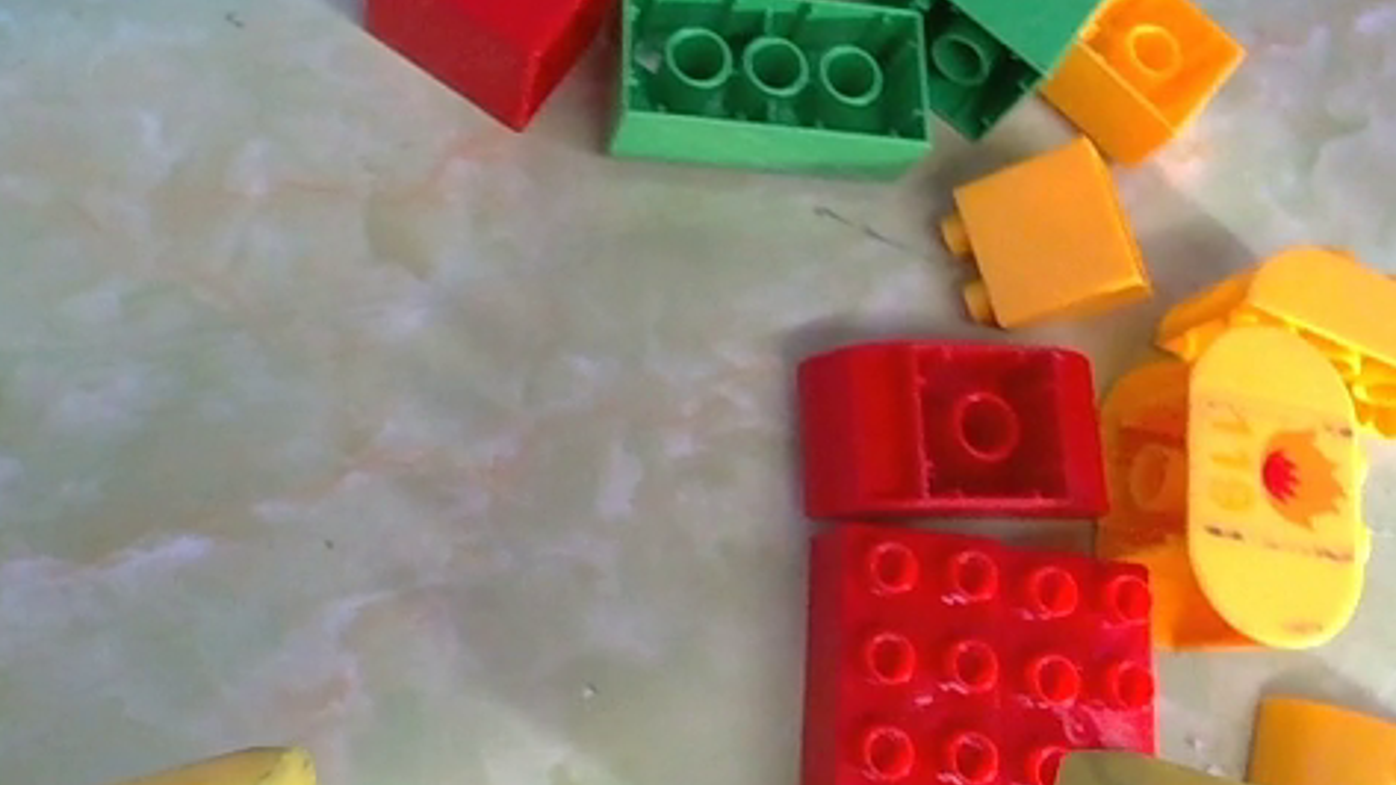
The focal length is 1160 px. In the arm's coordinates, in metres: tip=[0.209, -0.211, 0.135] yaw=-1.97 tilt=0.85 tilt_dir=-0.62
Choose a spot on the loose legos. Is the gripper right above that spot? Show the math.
Loose legos: at (948, 429)
Where the gripper would land: (519, 743)
Offset right in the picture ≈ 0.076 m
Offset up in the picture ≈ 0.058 m
Picture right, in the arm's axes = (cos(yaw), sin(yaw)) = (cos(-1.97), sin(-1.97)) = (-0.389, -0.921)
Picture up, in the arm's axes = (-sin(yaw), cos(yaw)) = (0.921, -0.389)
Move = offset right × picture right + offset up × picture up = 0.076 × (-0.389, -0.921) + 0.058 × (0.921, -0.389) = (0.024, -0.093) m
Goal = tip + move = (0.209, -0.211) + (0.024, -0.093) = (0.233, -0.304) m
Distance to move = √(0.024² + (-0.093)²) = 0.096 m
Lined up (within 0.02 m)? 0.096 ≥ 0.02, so no
